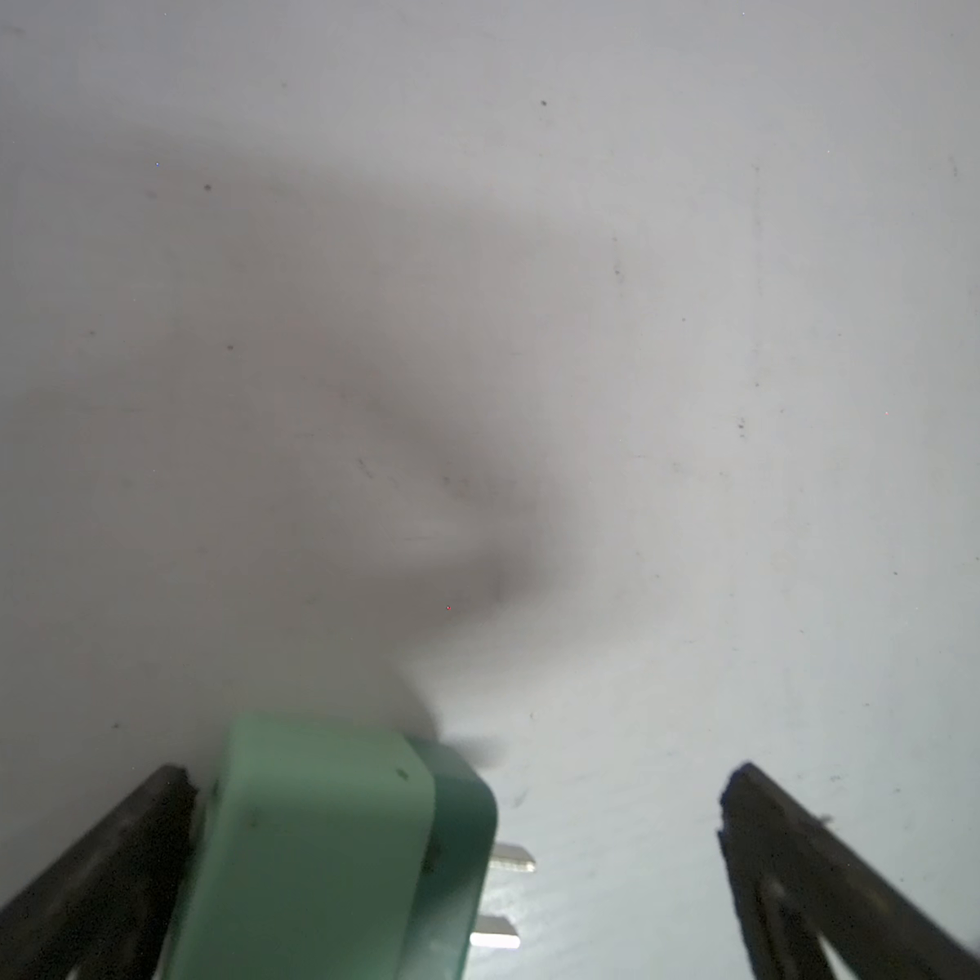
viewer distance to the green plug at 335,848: 8.1 centimeters
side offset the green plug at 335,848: Left by 1.7 centimeters
